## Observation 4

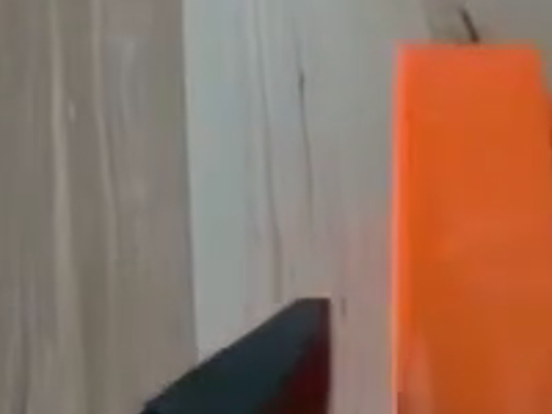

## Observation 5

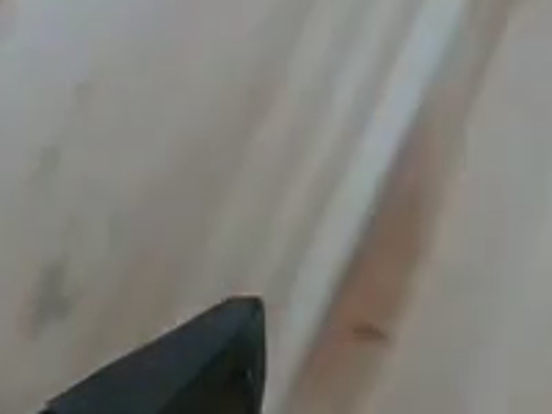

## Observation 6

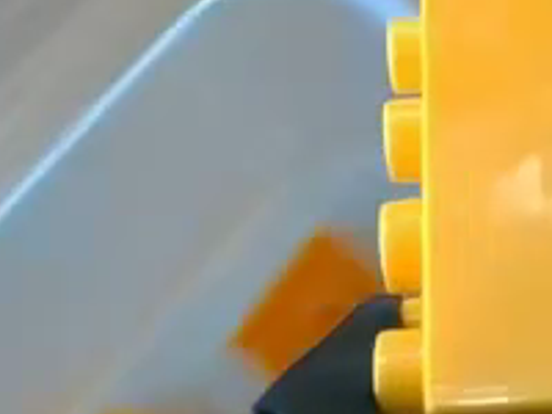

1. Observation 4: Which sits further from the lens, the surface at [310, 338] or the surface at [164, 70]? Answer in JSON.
{"value": "surface at [164, 70]"}
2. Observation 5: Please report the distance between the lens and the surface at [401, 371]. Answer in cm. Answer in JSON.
{"value_cm": 19.7}
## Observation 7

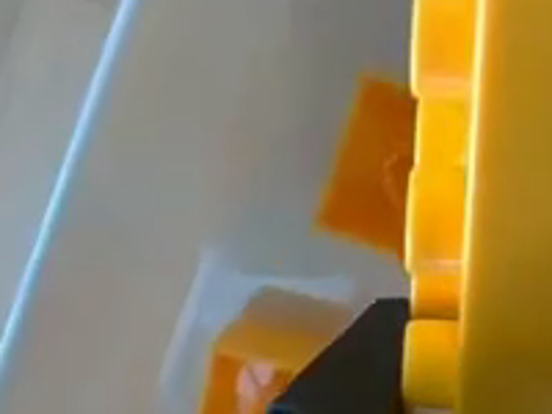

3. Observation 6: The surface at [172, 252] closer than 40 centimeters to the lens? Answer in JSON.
{"value": true}
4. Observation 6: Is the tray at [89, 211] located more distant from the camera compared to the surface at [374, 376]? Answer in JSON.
{"value": true}
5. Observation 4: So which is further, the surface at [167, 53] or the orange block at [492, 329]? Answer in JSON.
{"value": "surface at [167, 53]"}
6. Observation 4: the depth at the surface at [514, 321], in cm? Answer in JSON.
{"value_cm": 9.1}
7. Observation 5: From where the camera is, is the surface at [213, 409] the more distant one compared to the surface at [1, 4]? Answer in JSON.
{"value": false}
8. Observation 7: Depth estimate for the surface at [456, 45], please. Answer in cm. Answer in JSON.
{"value_cm": 7.3}
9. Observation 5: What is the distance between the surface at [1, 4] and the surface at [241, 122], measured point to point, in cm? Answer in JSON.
{"value_cm": 5.5}
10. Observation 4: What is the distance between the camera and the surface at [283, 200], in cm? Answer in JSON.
{"value_cm": 14.5}
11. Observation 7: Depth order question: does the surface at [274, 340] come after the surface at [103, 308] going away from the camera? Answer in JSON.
{"value": false}
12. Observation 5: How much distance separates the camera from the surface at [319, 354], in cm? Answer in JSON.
{"value_cm": 19.6}
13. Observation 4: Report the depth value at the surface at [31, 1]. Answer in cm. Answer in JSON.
{"value_cm": 17.9}
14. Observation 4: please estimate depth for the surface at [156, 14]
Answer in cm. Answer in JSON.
{"value_cm": 17.3}
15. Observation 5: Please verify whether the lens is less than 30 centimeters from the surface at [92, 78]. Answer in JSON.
{"value": true}
